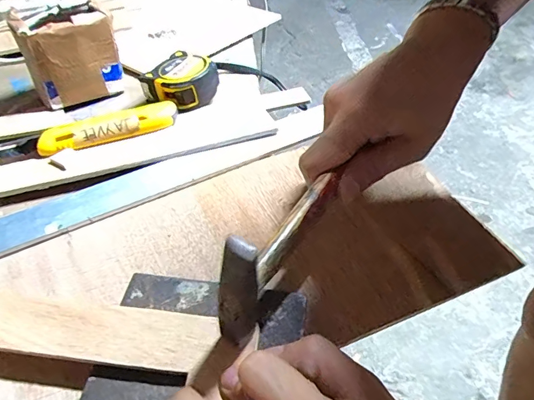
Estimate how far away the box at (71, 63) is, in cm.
44.8
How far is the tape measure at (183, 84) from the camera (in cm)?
45.1
